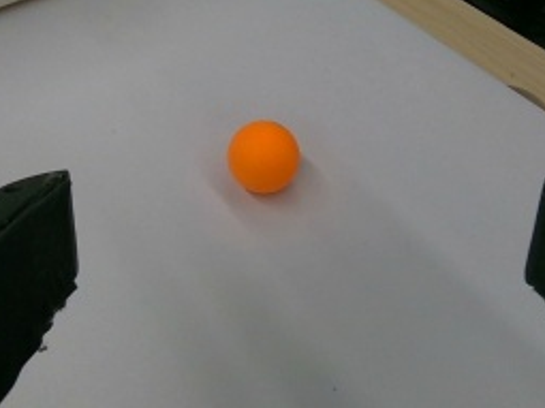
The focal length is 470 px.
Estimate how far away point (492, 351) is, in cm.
22.1
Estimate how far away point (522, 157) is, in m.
0.294
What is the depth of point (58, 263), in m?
0.071
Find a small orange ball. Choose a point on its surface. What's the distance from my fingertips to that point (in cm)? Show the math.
Where the fingertips would meet: pixel (290, 178), depth ~ 11.2 cm
Small orange ball: pixel (261, 157), depth ~ 24.1 cm
Ahead = object depth - fingertip depth = 24.1 - 11.2 = 12.9 cm
Right of the fingertips ~ -0.5 cm
Down from the fingertips ~ -0.4 cm
Total distance = sqrt(ahead**2 + right**2 + down**2) = sqrt(12.9**2 + (-0.5)**2 + (-0.4)**2) = 12.9 cm
